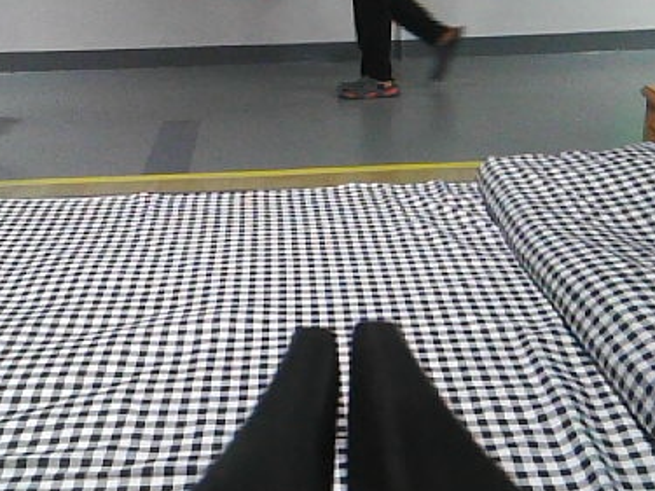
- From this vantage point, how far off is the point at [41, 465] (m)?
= 0.87
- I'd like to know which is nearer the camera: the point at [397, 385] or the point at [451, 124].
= point at [397, 385]
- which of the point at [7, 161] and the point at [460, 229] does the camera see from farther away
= point at [7, 161]
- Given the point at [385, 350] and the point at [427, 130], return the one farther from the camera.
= point at [427, 130]
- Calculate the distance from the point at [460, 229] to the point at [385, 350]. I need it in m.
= 1.25
